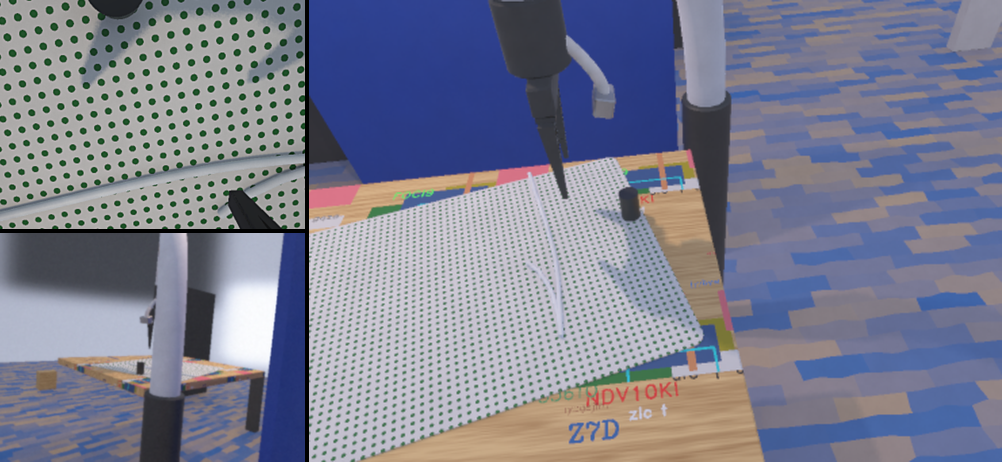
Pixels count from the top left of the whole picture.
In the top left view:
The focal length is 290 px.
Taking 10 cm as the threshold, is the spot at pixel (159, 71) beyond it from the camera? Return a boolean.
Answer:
true
